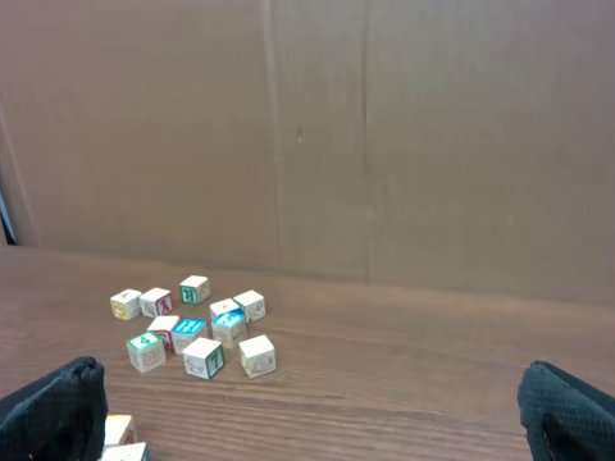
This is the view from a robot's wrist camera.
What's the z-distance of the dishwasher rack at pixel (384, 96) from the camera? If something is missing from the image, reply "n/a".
n/a
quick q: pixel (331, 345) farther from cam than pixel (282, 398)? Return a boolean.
true
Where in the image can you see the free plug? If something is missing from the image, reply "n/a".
n/a
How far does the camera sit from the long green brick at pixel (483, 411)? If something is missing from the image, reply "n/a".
n/a
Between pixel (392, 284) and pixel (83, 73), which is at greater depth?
pixel (83, 73)
